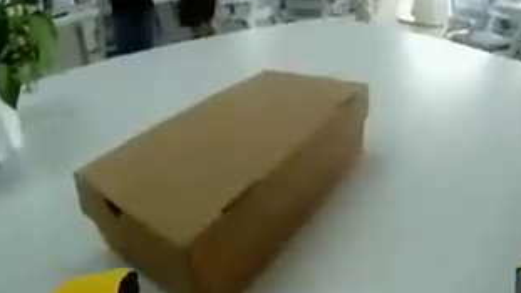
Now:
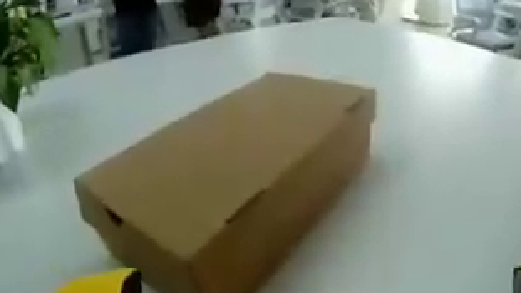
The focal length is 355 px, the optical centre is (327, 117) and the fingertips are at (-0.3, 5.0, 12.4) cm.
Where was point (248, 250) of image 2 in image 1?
[242, 240]
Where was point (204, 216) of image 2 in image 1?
[200, 206]
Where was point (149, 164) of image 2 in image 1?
[147, 158]
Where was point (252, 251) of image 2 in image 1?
[245, 242]
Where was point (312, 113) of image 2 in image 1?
[305, 108]
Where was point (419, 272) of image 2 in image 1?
[412, 265]
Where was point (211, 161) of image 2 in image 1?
[207, 155]
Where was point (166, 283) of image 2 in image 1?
[162, 274]
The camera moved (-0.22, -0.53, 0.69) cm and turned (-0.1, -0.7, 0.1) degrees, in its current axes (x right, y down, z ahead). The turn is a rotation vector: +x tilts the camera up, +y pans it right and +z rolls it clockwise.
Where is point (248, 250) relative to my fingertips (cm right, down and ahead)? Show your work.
Same point in image 1: (242, 240)
Lens distortion: too large to triangulate
Estimated depth ≈ 23.7 cm
Right of the camera ≈ -5.7 cm
Down from the camera ≈ 9.5 cm
Offset = (right, down, depth) - fingertips = (-5.7, 9.5, 23.7) - (-0.3, 5.0, 12.4) = (-5.4, 4.5, 11.3) cm
Would closing now pinch that exact spot? no
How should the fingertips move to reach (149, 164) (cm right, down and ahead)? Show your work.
Same point in image 1: (147, 158)
Lens distortion: too large to triangulate
Estimated depth ≈ 26.8 cm
Right of the camera ≈ -14.9 cm
Down from the camera ≈ 3.9 cm
Offset = (right, down, depth) - fingertips = (-14.9, 3.9, 26.8) - (-0.3, 5.0, 12.4) = (-14.6, -1.1, 14.4) cm
Would closing now pinch that exact spot? no
